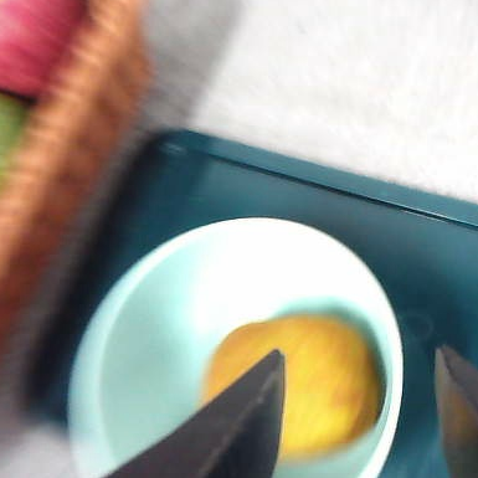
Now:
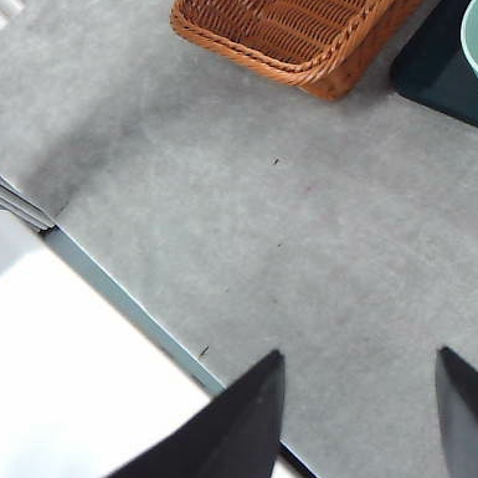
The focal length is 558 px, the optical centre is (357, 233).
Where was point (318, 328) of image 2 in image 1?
out of view
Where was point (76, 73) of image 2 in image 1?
out of view
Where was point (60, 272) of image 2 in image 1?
out of view
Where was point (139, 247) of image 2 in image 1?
out of view
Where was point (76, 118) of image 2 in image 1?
out of view
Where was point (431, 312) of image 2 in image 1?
out of view
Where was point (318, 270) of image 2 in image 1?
out of view
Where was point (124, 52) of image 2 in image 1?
out of view
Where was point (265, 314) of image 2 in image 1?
out of view
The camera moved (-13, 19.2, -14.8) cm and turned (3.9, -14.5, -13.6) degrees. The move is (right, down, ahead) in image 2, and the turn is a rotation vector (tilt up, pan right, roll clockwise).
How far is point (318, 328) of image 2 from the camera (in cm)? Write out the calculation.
In image 1: out of view, so can't triangulate
Depth by eye ≈ 37.3 cm
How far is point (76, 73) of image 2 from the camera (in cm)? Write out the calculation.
In image 1: out of view, so can't triangulate
Depth by eye ≈ 60.4 cm
